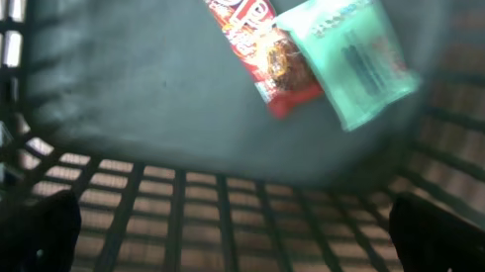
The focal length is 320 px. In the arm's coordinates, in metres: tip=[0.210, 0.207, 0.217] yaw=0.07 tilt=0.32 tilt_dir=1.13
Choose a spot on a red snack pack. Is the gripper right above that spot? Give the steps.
Red snack pack: at (263, 46)
Going straight down, the gripper lands at: (196, 93)
Gap right in the picture ≈ 0.057 m
Gap up in the picture ≈ 0.041 m
Picture right, in the arm's axes = (cos(yaw), sin(yaw)) = (cos(0.07), sin(0.07)) = (0.998, 0.070)
Picture up, in the arm's axes = (-sin(yaw), cos(yaw)) = (-0.070, 0.998)
Move = gap right × picture right + gap up × picture up = 0.057 × (0.998, 0.070) + 0.041 × (-0.070, 0.998) = (0.054, 0.045) m
Target = tip + move = (0.210, 0.207) + (0.054, 0.045) = (0.264, 0.252) m
Length of the move = √(0.054² + 0.045²) = 0.070 m
Lined up (within 0.02 m)? 0.070 ≥ 0.02, so no
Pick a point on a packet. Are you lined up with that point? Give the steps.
Packet: at (339, 26)
Going straight down, the gripper lands at: (196, 93)
Gap right in the picture ≈ 0.117 m
Gap up in the picture ≈ 0.059 m
Picture right, in the arm's axes = (cos(yaw), sin(yaw)) = (cos(0.07), sin(0.07)) = (0.998, 0.070)
Picture up, in the arm's axes = (-sin(yaw), cos(yaw)) = (-0.070, 0.998)
Move = gap right × picture right + gap up × picture up = 0.117 × (0.998, 0.070) + 0.059 × (-0.070, 0.998) = (0.113, 0.067) m
Target = tip + move = (0.210, 0.207) + (0.113, 0.067) = (0.323, 0.274) m
Length of the move = √(0.113² + 0.067²) = 0.131 m
Lined up (within 0.02 m)? 0.131 ≥ 0.02, so no
